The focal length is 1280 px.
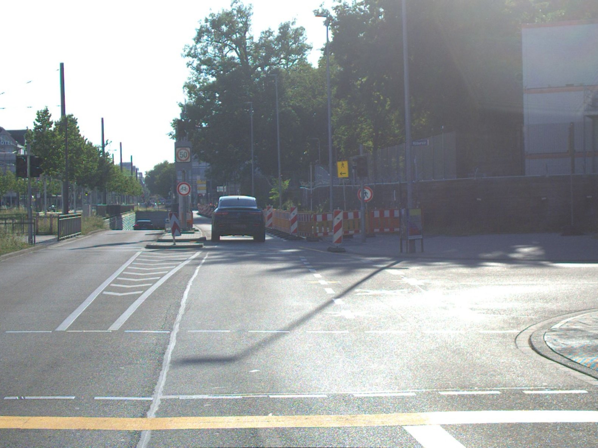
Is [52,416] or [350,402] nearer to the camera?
[52,416]

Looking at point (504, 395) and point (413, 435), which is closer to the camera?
point (413, 435)

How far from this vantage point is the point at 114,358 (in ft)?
41.2

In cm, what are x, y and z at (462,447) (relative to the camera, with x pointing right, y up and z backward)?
(105, -142, -823)

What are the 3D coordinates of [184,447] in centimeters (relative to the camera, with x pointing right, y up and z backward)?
(-74, -143, -823)

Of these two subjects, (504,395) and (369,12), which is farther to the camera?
(369,12)

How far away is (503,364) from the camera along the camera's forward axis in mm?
12492

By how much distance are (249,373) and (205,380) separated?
1.77ft

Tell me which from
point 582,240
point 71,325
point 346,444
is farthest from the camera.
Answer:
point 582,240

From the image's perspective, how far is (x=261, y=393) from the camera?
34.8 feet

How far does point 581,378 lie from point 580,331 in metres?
3.82

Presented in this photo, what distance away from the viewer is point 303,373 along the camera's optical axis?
1165cm

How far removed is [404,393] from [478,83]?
5885 centimetres

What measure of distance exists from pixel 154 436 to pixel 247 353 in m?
4.54

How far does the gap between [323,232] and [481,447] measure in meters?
40.7

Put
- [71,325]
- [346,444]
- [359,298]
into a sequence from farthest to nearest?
1. [359,298]
2. [71,325]
3. [346,444]

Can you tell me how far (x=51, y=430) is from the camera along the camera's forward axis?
9.06 m

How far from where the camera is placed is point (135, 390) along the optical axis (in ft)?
34.7

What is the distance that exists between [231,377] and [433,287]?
37.0ft

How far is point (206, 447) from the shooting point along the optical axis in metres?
8.16

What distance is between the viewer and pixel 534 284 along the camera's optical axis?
75.1 feet

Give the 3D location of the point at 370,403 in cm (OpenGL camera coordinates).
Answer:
(56, -138, -998)

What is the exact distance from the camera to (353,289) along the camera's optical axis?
21720mm
